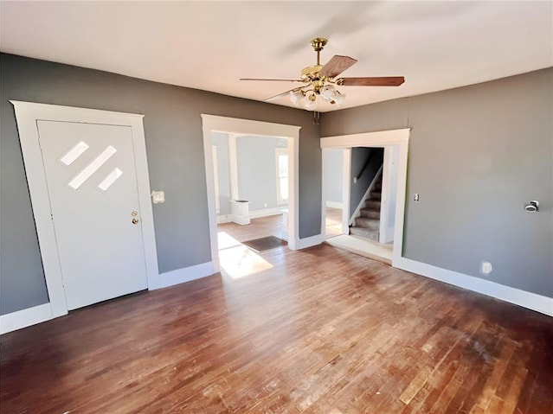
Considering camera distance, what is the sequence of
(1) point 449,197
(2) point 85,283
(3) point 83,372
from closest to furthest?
(3) point 83,372 → (2) point 85,283 → (1) point 449,197

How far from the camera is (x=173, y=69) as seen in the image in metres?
2.60

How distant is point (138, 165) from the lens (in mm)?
2995

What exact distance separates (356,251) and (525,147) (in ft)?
8.85

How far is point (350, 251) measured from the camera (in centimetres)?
466

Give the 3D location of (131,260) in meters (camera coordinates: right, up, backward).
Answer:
(-1.80, -0.66, -3.10)

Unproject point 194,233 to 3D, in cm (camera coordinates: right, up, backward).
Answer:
(-117, -38, -353)

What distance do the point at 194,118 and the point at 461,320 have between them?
153 inches

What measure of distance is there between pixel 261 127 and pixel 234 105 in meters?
0.56

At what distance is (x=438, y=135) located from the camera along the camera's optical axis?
3.36 meters

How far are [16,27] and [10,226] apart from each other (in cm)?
173

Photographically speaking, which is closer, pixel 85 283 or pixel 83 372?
pixel 83 372

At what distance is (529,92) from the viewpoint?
2647 mm

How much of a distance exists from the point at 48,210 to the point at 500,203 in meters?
4.95

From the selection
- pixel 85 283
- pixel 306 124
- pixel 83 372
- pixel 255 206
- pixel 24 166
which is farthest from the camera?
pixel 255 206

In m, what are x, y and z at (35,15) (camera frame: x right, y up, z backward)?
(-1.59, 1.26, -1.64)

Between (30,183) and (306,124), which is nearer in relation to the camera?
(30,183)

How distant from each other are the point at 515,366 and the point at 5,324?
456cm

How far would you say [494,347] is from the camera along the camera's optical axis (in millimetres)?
2213

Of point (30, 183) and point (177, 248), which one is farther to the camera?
point (177, 248)

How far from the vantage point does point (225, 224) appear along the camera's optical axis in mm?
6930

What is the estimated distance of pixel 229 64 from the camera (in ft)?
8.05

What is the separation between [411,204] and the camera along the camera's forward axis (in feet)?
12.2
